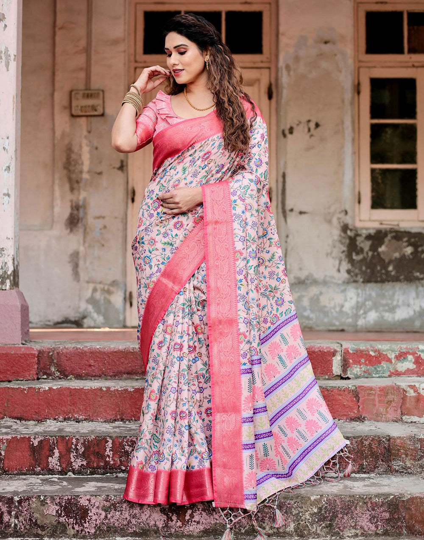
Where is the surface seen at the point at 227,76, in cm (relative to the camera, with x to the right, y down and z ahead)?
(6, -76, 240)

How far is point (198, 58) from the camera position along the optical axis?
7.81ft

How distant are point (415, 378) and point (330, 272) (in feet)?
7.28

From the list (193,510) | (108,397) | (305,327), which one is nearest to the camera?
(193,510)

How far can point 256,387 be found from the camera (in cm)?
229

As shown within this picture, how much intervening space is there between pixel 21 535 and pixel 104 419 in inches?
26.9

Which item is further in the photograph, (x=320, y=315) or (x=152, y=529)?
(x=320, y=315)

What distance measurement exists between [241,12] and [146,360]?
3.99 metres

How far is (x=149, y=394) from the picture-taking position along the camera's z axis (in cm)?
225

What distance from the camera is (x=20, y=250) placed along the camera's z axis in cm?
532

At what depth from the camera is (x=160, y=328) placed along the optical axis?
7.50 ft

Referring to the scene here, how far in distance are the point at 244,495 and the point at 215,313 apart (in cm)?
64

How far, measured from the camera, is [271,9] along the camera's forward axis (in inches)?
211

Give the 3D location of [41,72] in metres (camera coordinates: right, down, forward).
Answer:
(-1.47, -1.72, 5.32)

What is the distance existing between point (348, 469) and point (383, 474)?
0.19m

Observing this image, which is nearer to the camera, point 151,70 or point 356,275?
point 151,70

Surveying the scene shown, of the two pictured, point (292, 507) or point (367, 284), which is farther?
point (367, 284)

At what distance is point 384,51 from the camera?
17.6 ft

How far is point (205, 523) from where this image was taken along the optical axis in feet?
7.47

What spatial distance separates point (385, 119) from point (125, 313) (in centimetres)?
284

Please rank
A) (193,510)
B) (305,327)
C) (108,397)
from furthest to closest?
(305,327) → (108,397) → (193,510)

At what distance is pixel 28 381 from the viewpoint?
307 centimetres

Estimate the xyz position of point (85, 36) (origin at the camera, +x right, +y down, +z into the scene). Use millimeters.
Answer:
(-1087, -2017, 5297)
